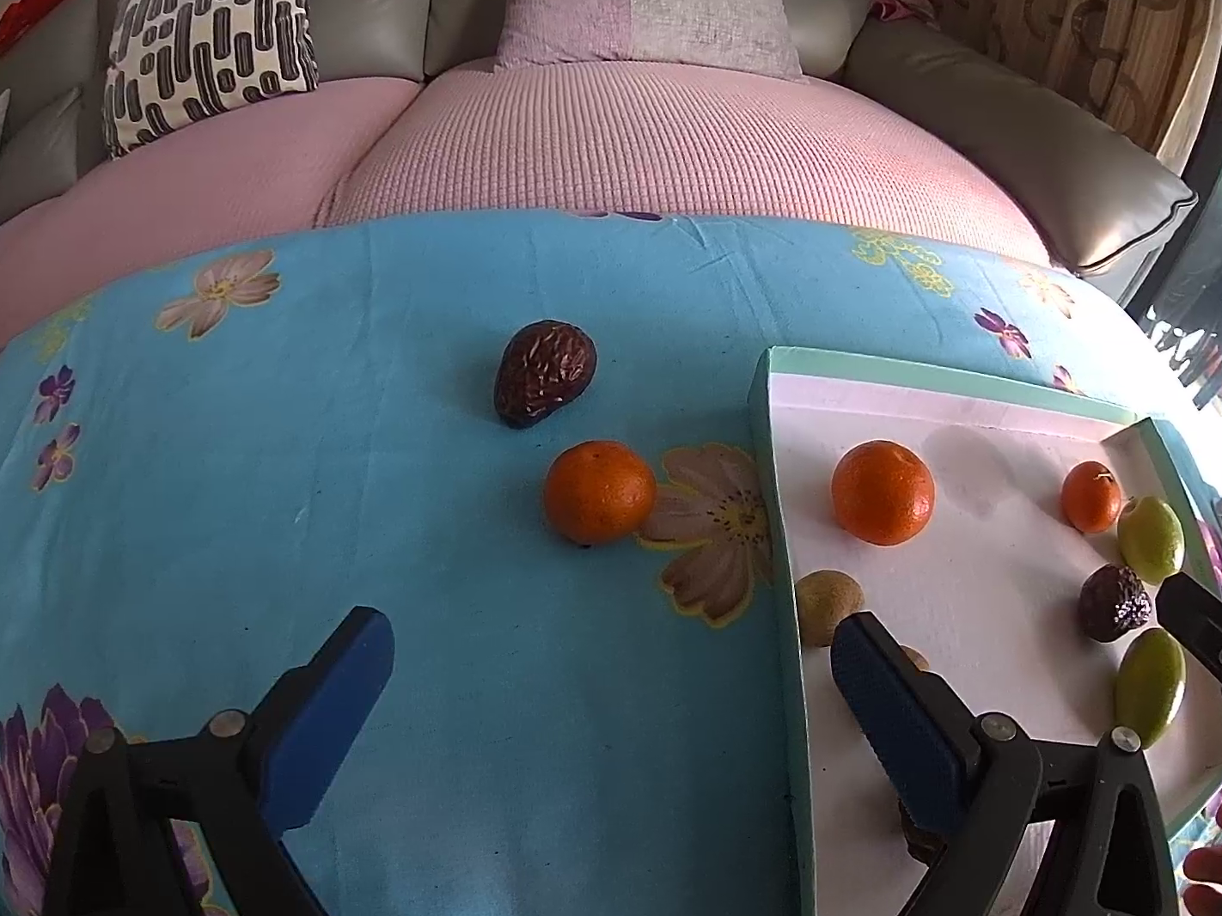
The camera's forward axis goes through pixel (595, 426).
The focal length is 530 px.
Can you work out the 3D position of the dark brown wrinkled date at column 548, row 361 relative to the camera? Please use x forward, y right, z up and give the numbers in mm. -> (191, -22, 35)
